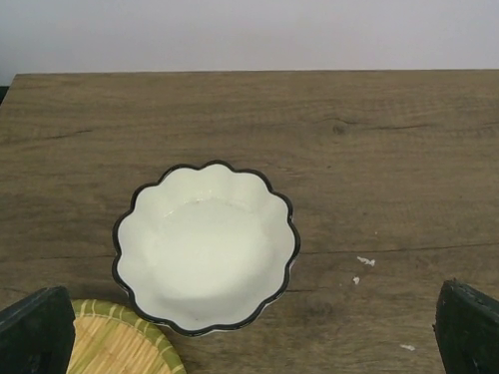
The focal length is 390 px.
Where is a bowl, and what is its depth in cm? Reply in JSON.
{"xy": [206, 247], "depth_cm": 32.7}
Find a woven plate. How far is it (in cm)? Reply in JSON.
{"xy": [129, 363], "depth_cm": 27.3}
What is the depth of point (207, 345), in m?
0.29
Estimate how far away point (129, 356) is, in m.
0.28
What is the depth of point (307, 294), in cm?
31.4
